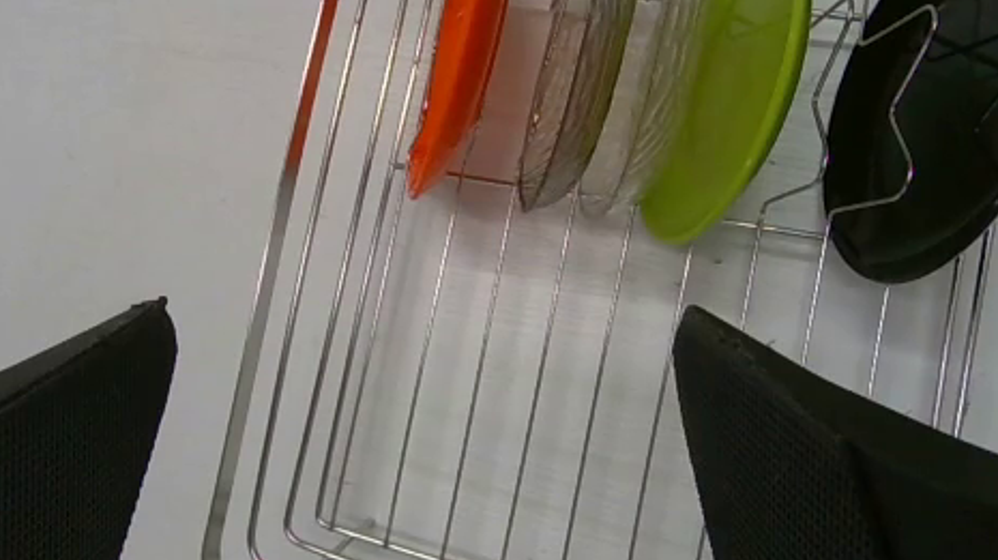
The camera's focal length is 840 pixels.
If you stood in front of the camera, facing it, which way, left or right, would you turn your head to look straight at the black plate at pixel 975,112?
left
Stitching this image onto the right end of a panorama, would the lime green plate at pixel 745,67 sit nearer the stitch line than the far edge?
no
